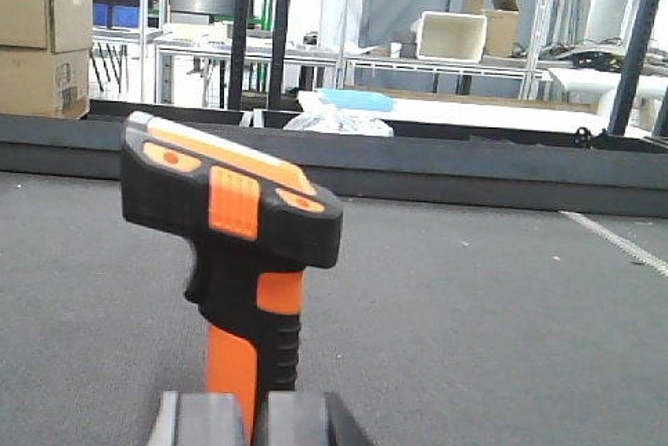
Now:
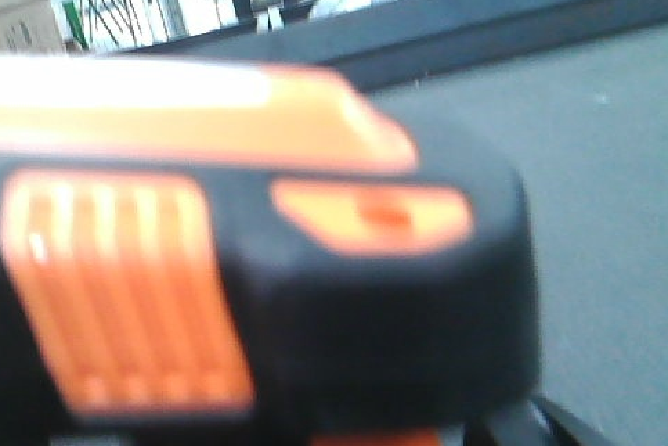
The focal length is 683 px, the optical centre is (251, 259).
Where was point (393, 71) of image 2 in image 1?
[336, 185]
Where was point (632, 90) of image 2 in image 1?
[485, 244]
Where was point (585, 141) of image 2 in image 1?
[442, 264]
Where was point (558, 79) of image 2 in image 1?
[443, 224]
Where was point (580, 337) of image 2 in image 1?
[391, 355]
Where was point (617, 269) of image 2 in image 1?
[426, 331]
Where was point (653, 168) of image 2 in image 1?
[473, 288]
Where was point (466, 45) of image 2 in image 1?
[391, 183]
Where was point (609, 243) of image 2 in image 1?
[428, 318]
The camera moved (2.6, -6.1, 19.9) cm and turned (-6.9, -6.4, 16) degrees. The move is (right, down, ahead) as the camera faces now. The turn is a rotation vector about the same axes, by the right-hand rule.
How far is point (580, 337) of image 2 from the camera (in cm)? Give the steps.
Match in image 1: (391, 355)
Lens distortion: small
Corrected for the turn = (391, 355) rotated by (6.9, 6.4, -16) degrees = (481, 221)
Shift in y = 221 - 337 = -116 px
Pixels from centre = 221 - 259 = -38 px
Depth = (focal length × move down - pixels from centre × move ahead) / shift = (683 × (-6.1) - (-38) × 19.9) / (-116) = (-4166.3 - (-756.2)) / (-116) = -3410.1 / (-116) = 29.4 cm
